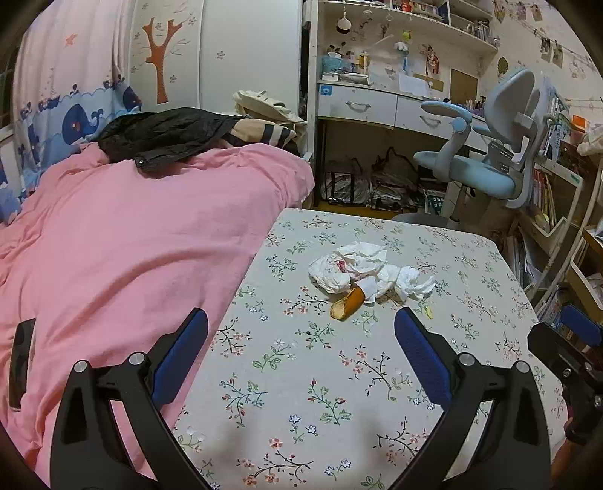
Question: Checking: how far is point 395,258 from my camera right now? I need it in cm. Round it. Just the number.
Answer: 37

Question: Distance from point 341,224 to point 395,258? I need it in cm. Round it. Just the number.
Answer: 13

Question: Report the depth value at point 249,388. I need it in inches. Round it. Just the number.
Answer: 7

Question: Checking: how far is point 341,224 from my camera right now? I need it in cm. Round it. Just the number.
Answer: 44

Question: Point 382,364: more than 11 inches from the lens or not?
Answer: No

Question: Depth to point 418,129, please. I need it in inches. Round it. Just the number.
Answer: 40

